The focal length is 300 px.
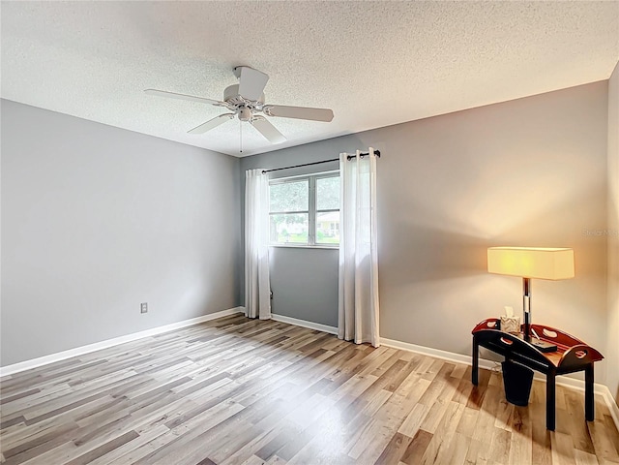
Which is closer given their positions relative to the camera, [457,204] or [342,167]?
[457,204]

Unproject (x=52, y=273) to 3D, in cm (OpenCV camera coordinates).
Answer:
(-258, 41, 301)

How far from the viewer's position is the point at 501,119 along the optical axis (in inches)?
109

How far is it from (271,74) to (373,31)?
834 mm

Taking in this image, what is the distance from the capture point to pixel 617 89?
6.89ft

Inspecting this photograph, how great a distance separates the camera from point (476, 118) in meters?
2.89

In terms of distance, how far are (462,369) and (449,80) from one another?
8.41 ft

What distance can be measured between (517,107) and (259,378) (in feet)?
11.0

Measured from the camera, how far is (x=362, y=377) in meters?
2.71

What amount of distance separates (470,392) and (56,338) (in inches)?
154

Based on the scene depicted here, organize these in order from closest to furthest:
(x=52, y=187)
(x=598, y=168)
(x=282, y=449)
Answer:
(x=282, y=449)
(x=598, y=168)
(x=52, y=187)

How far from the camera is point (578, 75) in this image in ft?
7.48

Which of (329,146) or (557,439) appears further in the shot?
(329,146)

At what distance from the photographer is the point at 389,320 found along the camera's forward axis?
3.43 m

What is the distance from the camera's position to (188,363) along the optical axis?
2.97 m

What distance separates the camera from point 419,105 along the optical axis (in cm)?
285

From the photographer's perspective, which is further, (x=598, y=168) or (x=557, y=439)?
(x=598, y=168)

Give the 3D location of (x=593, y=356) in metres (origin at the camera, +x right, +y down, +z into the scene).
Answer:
(1.90, 0.83, 2.00)

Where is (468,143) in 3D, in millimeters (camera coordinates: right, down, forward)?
(1558, -866, 2934)

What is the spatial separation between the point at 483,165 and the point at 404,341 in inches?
78.7

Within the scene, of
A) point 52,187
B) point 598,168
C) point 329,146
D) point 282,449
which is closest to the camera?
point 282,449

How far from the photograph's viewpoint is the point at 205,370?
9.28 feet

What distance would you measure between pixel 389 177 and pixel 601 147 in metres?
1.75
